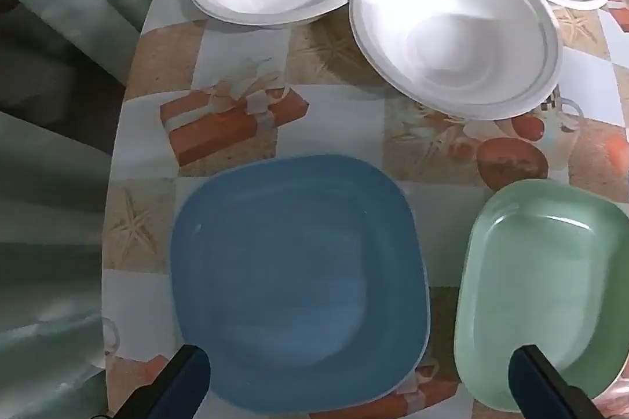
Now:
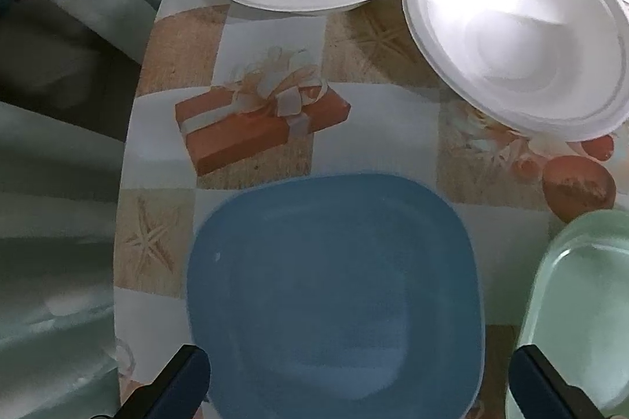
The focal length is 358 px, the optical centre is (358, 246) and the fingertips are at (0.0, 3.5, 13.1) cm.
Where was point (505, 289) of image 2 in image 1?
[445, 255]
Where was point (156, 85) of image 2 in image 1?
[142, 91]
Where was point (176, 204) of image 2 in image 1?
[159, 192]
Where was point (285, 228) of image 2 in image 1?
[253, 208]
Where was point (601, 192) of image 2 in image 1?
[533, 168]
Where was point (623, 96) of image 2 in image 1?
[544, 79]
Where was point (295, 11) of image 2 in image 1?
[263, 25]
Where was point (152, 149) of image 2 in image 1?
[138, 145]
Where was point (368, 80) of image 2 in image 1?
[324, 82]
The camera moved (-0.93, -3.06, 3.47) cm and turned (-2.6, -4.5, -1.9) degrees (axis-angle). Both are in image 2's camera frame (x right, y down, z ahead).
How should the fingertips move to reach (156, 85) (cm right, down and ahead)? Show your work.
In image 1: (142, 91)
Lens distortion: too large to triangulate
Depth by eye ≈ 22.4 cm
Right of the camera ≈ -15.7 cm
Down from the camera ≈ -12.4 cm
From the fingertips = (right, down, depth) - fingertips = (-15.7, -12.4, 22.4) - (0.0, 3.5, 13.1) = (-15.7, -15.9, 9.3) cm
Between the fingers? no
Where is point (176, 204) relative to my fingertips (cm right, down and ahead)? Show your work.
In image 1: (159, 192)
Lens distortion: too large to triangulate
Depth by eye ≈ 22.6 cm
Right of the camera ≈ -12.7 cm
Down from the camera ≈ -3.0 cm
From the fingertips = (right, down, depth) - fingertips = (-12.7, -3.0, 22.6) - (0.0, 3.5, 13.1) = (-12.7, -6.5, 9.5) cm
Between the fingers? no
